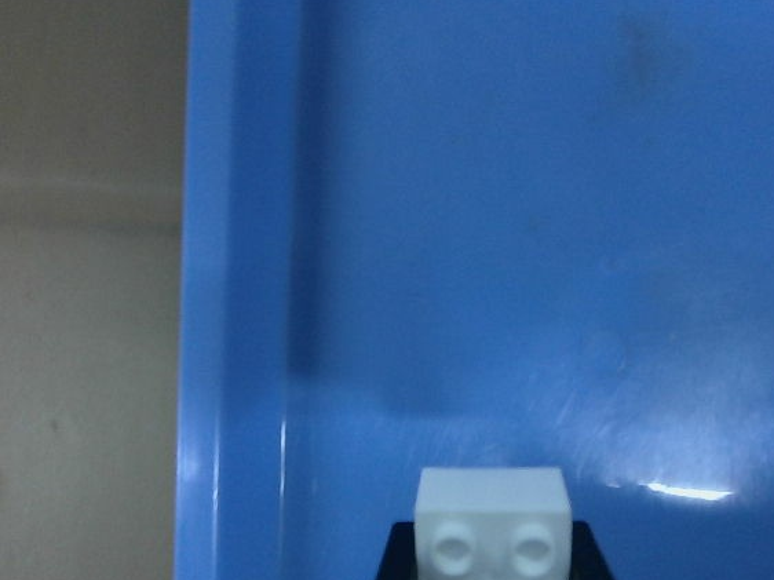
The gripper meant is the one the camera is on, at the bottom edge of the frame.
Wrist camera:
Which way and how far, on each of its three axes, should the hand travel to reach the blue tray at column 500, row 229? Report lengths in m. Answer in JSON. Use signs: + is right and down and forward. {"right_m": 0.006, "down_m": -0.083, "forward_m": 0.062}
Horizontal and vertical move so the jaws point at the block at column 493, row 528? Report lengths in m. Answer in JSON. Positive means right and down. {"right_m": -0.002, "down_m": -0.020}
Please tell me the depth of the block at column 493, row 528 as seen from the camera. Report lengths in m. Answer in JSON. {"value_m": 0.129}
